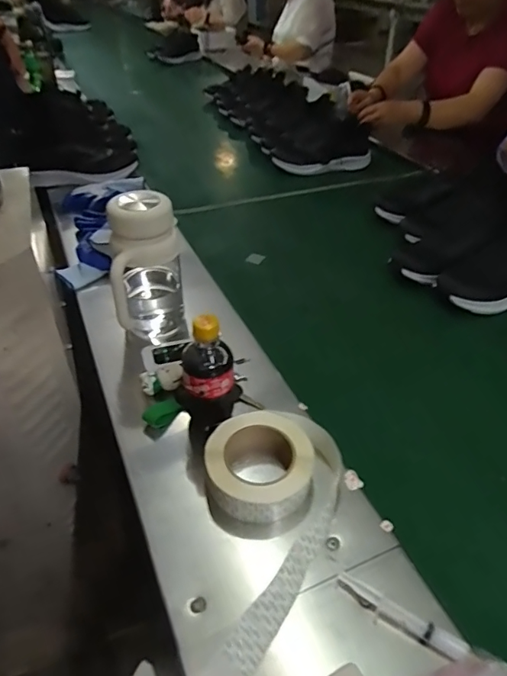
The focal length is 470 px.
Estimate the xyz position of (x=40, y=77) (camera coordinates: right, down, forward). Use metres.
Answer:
(-0.933, -1.140, 2.060)

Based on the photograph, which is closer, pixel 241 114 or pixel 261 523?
pixel 261 523

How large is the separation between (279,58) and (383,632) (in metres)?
2.227

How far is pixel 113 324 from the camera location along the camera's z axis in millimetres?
867

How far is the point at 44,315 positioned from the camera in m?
0.648

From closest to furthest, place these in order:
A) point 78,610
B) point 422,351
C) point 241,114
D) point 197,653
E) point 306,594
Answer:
point 197,653, point 306,594, point 422,351, point 78,610, point 241,114

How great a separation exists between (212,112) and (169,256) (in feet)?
4.190

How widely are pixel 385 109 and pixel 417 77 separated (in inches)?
19.52

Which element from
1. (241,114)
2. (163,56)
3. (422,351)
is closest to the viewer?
(422,351)

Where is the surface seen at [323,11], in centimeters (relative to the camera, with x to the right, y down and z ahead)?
(28.8, -134.7, 194.5)

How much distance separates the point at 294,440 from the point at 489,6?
4.773ft

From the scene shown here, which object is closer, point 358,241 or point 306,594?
point 306,594

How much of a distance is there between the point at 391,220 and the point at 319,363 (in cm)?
37.8

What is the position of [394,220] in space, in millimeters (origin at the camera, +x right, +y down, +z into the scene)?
(308, -256, 1030)

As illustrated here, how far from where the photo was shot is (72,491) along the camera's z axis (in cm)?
83.3

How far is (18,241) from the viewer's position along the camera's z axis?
0.609 metres

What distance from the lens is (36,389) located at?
2.259 feet

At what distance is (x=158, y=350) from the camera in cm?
70.8

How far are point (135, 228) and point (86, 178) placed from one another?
2.035 feet

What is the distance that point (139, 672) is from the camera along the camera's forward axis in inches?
18.82

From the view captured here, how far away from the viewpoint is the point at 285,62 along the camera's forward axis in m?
2.090

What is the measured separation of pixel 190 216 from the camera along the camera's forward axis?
1126mm

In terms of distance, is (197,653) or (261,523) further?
(261,523)
